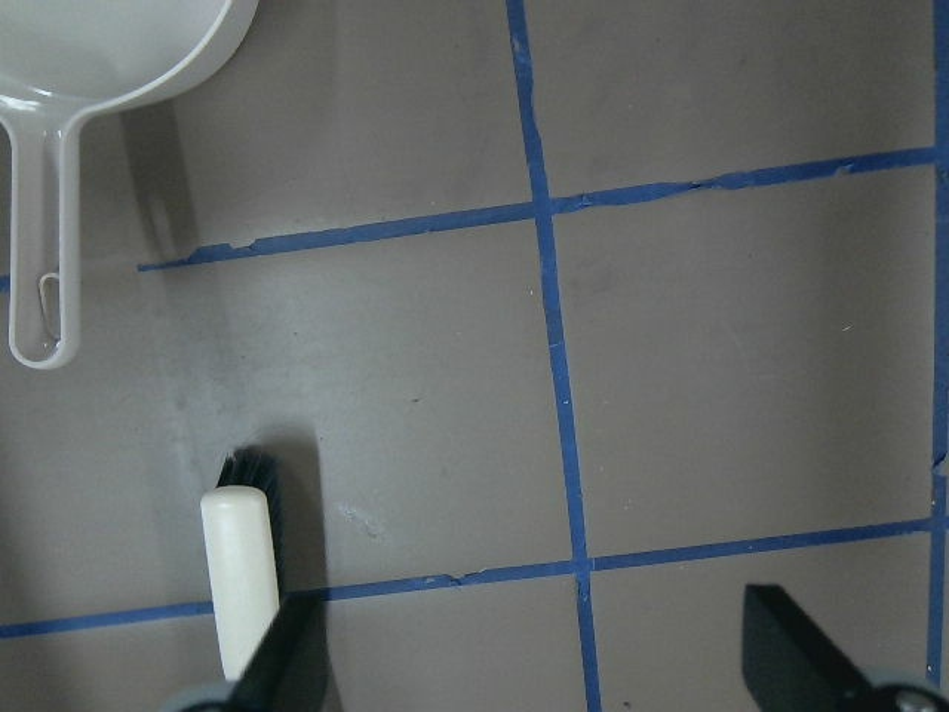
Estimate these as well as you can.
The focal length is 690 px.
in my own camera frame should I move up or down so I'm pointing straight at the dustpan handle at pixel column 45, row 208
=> up
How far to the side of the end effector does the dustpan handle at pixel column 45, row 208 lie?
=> 9.2 inches left
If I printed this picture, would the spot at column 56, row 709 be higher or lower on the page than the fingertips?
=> lower
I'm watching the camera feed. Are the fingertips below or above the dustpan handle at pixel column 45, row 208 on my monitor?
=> below
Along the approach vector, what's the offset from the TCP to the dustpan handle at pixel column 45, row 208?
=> about 8.0 inches
